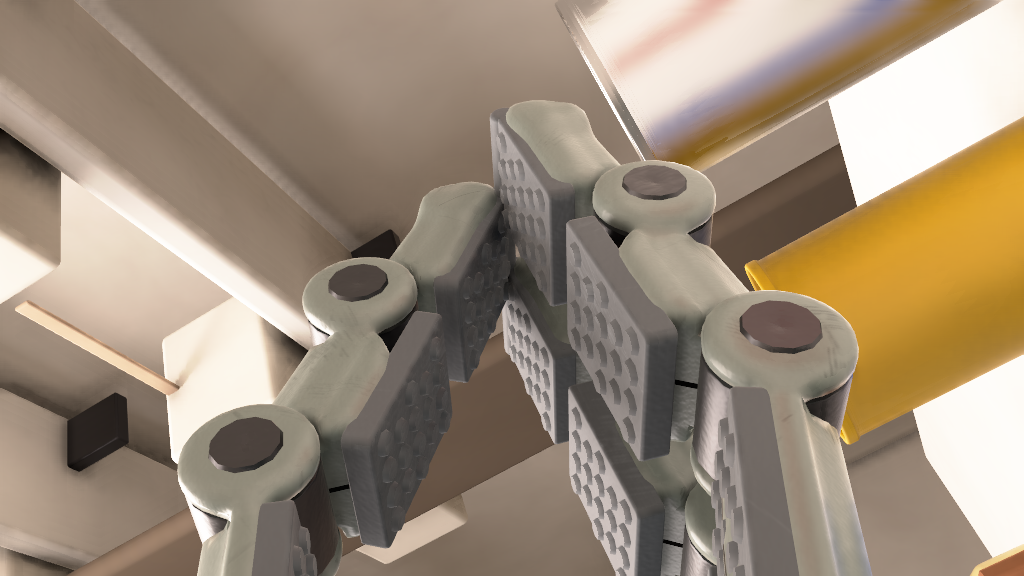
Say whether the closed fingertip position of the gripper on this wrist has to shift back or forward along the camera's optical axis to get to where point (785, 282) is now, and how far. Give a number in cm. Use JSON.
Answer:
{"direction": "forward", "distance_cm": 9.7}

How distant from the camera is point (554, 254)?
123 mm

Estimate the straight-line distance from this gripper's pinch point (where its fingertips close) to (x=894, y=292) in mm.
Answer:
127

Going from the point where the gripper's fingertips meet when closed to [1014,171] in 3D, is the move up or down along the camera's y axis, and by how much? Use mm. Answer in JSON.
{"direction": "up", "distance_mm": 23}

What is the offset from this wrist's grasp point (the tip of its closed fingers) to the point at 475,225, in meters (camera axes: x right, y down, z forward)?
(-0.004, -0.004, -0.010)

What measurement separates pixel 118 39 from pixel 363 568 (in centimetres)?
171.5

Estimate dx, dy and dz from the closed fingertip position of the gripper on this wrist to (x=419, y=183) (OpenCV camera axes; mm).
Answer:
(-152, -168, 1434)

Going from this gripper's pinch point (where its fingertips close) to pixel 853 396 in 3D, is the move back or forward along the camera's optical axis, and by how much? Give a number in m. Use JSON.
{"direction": "forward", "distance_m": 0.090}

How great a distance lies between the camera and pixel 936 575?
2761 mm

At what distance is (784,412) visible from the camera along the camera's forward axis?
84 mm

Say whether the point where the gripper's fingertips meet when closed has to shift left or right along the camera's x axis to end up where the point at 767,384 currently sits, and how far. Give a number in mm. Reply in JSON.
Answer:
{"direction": "right", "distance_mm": 24}

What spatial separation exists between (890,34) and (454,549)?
8.346 ft

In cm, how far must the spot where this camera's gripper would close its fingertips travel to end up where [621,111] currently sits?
10.4

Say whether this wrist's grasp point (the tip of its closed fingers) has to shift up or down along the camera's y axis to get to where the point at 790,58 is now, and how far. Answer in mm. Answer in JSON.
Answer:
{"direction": "up", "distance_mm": 52}

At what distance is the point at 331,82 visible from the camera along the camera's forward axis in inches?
54.37

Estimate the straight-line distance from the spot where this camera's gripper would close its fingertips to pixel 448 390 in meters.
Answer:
0.028

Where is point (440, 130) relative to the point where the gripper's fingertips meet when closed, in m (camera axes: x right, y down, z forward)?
(-0.112, -0.244, 1.363)

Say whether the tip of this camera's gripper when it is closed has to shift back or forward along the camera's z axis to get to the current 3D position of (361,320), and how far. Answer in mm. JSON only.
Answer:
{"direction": "back", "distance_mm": 27}

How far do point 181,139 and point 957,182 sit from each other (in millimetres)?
1119

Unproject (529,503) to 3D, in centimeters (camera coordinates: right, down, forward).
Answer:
(4.7, 58.1, 256.9)
